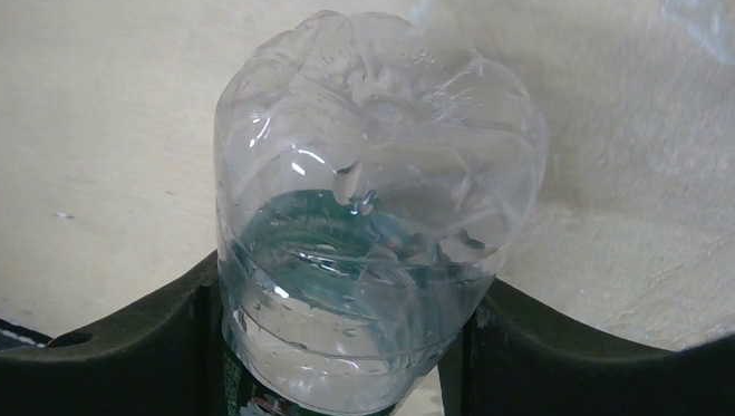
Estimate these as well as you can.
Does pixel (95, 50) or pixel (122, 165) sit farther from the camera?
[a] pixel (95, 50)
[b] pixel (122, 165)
b
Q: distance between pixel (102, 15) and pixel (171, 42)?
32 mm
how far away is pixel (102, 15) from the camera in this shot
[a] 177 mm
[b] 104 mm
a
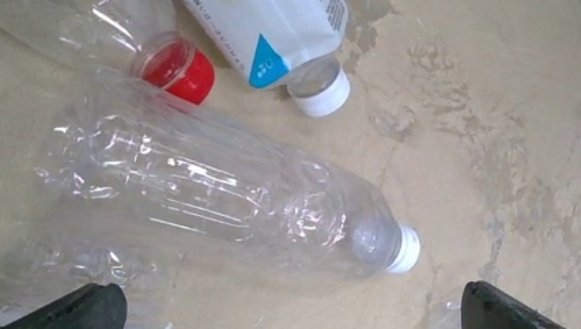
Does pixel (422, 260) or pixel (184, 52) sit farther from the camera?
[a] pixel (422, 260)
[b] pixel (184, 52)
a
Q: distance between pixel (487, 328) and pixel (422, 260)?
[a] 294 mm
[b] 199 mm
a
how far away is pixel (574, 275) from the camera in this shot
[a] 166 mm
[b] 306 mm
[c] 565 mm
c
